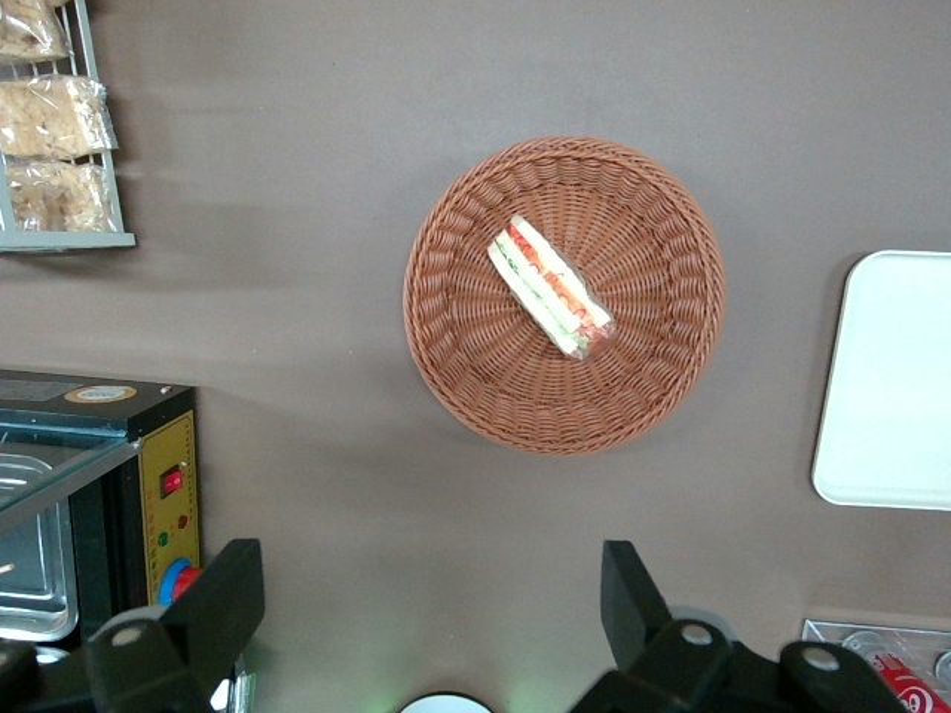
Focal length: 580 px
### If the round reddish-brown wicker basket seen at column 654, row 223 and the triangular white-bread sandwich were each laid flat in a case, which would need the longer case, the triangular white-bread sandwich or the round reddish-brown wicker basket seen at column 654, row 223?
the round reddish-brown wicker basket

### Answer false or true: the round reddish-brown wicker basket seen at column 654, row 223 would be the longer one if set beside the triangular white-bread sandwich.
true

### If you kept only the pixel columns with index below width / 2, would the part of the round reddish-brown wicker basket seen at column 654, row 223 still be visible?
no

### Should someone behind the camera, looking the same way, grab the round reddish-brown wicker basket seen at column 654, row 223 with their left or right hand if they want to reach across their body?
left

